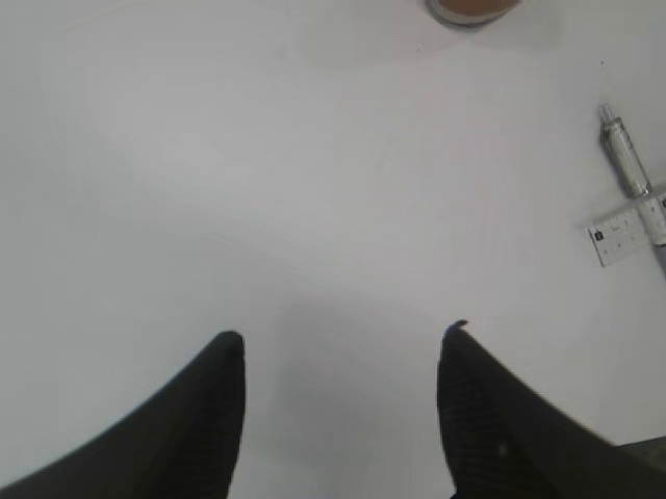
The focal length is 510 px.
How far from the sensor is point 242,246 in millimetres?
292

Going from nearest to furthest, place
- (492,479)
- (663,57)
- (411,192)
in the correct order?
1. (492,479)
2. (411,192)
3. (663,57)

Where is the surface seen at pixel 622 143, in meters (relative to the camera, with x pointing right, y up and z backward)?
(0.176, 0.054, -0.314)

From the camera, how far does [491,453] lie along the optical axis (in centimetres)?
8.6

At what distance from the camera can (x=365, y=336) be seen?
11.99 inches

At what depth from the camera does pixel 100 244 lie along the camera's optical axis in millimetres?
280

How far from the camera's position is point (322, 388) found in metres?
0.302

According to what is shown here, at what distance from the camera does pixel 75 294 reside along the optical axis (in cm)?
27.9

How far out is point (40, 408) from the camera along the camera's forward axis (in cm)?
27.9

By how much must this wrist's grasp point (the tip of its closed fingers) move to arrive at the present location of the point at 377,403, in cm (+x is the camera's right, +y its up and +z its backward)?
(2.4, -7.1, -18.7)

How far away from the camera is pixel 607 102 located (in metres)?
0.322

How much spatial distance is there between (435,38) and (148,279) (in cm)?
21.6

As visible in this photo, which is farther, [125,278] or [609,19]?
[609,19]

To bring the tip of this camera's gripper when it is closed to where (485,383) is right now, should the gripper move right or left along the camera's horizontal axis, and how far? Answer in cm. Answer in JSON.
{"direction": "right", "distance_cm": 2.5}

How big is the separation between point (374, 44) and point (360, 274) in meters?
0.135

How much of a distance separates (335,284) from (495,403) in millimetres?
216

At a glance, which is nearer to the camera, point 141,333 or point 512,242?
point 141,333

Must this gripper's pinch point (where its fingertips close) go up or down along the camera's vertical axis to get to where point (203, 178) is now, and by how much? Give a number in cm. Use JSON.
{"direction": "up", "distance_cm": 6.2}

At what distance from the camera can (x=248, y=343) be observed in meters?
0.294

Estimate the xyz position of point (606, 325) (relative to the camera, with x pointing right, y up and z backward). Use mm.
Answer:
(173, -60, -328)

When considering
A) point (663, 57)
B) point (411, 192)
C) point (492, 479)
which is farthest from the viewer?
point (663, 57)

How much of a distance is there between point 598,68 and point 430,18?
11.2 centimetres

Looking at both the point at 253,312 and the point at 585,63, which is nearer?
the point at 253,312

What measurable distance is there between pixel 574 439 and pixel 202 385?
0.061 m

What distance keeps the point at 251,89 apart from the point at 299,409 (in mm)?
186

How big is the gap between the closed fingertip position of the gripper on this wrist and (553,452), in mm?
56

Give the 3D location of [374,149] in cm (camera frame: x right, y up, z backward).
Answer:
(2.4, 4.9, -30.1)
